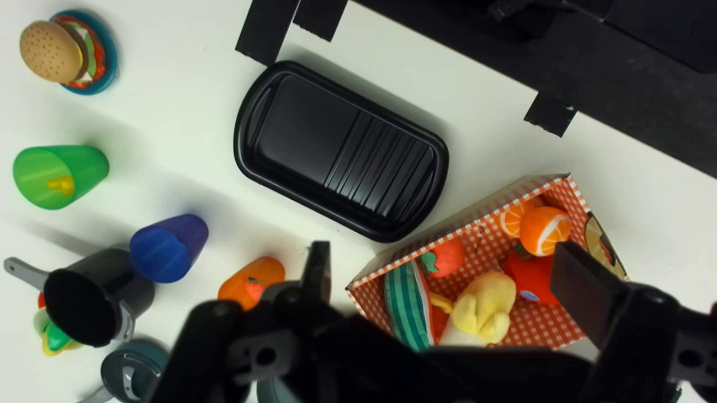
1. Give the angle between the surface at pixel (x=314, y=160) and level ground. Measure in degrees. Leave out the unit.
2
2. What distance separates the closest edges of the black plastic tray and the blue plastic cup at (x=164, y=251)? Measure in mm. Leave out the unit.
98
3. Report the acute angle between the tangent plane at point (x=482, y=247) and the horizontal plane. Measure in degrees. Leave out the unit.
1
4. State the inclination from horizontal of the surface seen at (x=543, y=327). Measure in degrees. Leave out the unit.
74
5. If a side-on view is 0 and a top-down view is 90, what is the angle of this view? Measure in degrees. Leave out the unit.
70
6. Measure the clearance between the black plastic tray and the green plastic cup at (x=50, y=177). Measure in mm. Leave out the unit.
185
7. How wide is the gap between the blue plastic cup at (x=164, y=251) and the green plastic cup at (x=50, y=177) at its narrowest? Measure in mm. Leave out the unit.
79
